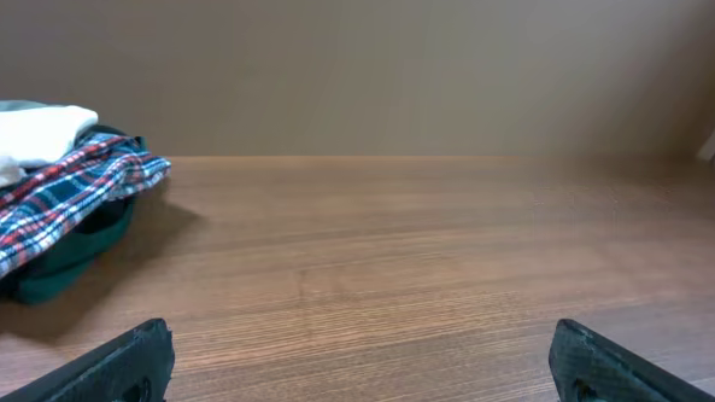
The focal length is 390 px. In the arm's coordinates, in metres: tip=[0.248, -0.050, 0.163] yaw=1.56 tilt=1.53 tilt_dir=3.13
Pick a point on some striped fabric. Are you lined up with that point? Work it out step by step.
Striped fabric: at (33, 211)
Spot straight below the gripper: below the picture
Offset right in the picture ≈ -0.239 m
Offset up in the picture ≈ 0.184 m
Picture right, in the arm's axes = (cos(yaw), sin(yaw)) = (cos(1.56), sin(1.56)) = (0.011, 1.000)
Picture up, in the arm's axes = (-sin(yaw), cos(yaw)) = (-1.000, 0.011)
Move = offset right · picture right + offset up · picture up = -0.239 · (0.011, 1.000) + 0.184 · (-1.000, 0.011) = (-0.187, -0.237) m
Goal = tip + move = (0.248, -0.050) + (-0.187, -0.237) = (0.061, -0.287) m
Length of the move = √((-0.187)² + (-0.237)²) = 0.302 m
Lined up (within 0.02 m)? 0.302 ≥ 0.02, so no
